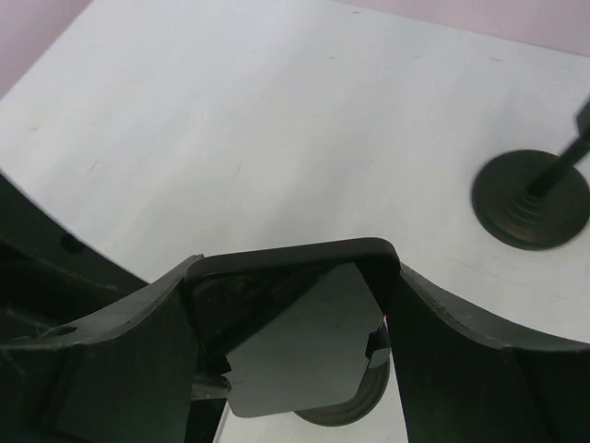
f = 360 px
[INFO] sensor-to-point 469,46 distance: 46 centimetres
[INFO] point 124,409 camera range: 7 centimetres
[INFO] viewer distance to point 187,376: 12 centimetres
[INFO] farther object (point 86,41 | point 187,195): point 86,41
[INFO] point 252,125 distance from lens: 47 centimetres
